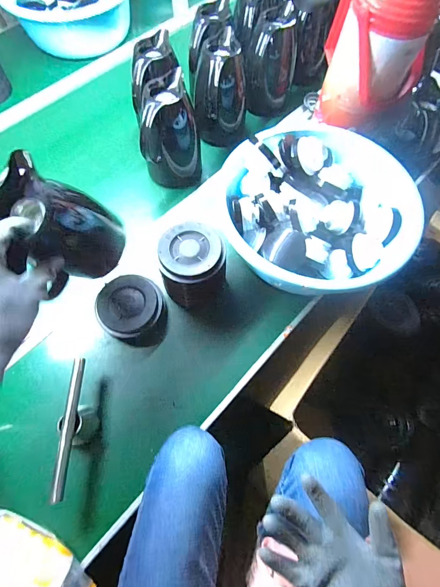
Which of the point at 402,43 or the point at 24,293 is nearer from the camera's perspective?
the point at 24,293

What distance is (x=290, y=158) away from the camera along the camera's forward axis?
604mm

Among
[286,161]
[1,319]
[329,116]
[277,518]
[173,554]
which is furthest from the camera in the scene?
[329,116]

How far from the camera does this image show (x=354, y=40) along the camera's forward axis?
60.6 cm

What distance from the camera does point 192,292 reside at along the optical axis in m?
0.628

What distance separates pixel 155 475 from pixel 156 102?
621 mm

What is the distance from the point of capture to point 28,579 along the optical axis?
41.7 centimetres

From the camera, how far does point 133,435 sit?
53.8 centimetres

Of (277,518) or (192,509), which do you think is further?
(192,509)

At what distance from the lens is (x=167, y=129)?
2.087 ft

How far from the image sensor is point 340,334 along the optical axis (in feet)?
2.142

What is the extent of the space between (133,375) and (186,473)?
219mm

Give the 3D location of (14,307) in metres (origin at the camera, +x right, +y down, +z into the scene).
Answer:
(-0.208, 0.014, 0.322)

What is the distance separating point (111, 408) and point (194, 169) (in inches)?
21.26

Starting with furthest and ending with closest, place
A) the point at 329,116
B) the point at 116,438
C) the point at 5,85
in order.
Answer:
the point at 5,85, the point at 329,116, the point at 116,438

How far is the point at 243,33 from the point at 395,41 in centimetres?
37.3

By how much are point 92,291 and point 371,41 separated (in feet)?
2.289

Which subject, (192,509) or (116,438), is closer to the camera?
(192,509)

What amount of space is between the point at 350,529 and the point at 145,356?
40.0 centimetres

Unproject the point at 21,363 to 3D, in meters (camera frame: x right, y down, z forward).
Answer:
(-0.357, 0.126, 0.569)

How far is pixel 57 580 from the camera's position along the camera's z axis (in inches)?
16.55

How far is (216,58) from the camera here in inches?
25.03

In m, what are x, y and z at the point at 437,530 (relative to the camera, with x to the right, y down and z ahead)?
(0.477, 0.521, 0.697)
